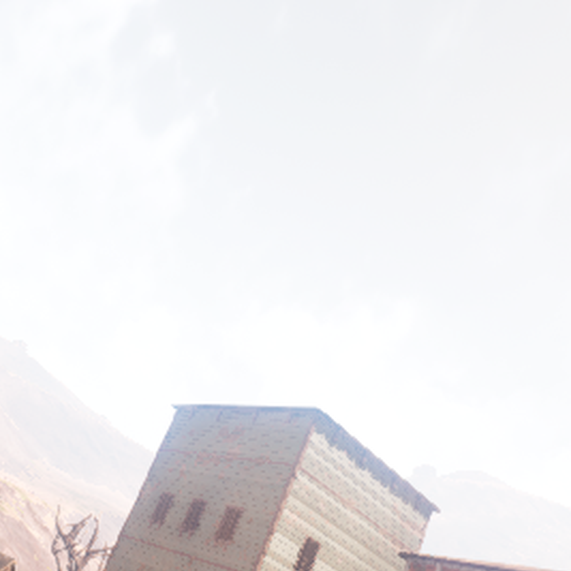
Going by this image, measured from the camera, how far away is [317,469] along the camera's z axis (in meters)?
23.9

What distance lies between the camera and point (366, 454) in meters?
25.7

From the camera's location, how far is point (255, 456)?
973 inches

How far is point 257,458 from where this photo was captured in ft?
80.5

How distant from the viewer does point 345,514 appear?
81.1ft

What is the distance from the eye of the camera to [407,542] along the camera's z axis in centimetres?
2714

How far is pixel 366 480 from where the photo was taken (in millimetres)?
25792

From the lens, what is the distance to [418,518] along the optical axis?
2779cm
